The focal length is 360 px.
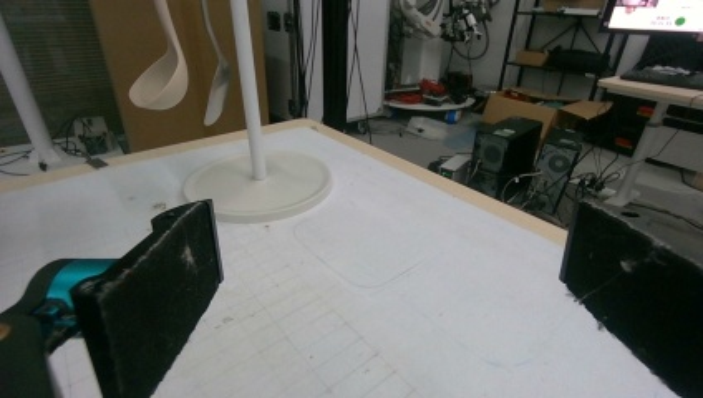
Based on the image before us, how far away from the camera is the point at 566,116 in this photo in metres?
2.29

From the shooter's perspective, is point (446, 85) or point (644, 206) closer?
point (644, 206)

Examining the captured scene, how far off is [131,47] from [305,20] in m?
0.77

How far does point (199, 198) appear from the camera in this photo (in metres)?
0.47

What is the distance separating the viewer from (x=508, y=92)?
8.828 ft

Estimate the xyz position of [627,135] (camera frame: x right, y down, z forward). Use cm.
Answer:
(179.6, -41.0, 233.2)

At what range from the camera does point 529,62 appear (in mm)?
2764

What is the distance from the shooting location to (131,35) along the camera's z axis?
1.55 metres

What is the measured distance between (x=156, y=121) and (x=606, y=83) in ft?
6.33

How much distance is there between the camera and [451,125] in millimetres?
2892

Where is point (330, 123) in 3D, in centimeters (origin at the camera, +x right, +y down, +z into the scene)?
(-9.6, -33.2, 161.2)

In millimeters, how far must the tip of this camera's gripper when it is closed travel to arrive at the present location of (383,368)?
203

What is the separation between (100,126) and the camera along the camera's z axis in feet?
6.63

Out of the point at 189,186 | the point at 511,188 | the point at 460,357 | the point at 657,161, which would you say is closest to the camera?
the point at 460,357

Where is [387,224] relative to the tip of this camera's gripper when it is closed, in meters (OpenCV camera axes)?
(0.034, 0.027, 0.334)

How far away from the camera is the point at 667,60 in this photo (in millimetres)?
2253

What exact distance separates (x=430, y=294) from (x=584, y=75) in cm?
301.8

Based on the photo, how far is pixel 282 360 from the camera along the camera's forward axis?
27.7 cm

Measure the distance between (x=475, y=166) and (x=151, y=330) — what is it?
178.5cm

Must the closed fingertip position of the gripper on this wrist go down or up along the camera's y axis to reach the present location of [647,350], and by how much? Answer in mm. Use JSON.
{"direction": "down", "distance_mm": 20}

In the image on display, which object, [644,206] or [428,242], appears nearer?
[428,242]

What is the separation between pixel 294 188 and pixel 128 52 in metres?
1.53

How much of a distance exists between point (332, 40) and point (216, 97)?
1082 mm

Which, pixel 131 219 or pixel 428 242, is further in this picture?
pixel 131 219

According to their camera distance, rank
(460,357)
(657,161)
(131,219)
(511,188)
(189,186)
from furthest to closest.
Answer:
(657,161)
(511,188)
(189,186)
(131,219)
(460,357)

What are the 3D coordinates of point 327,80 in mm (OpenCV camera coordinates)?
(-104, -495, 1517)

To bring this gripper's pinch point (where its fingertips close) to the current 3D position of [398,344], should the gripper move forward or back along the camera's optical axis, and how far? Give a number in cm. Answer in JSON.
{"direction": "forward", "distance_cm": 18.1}
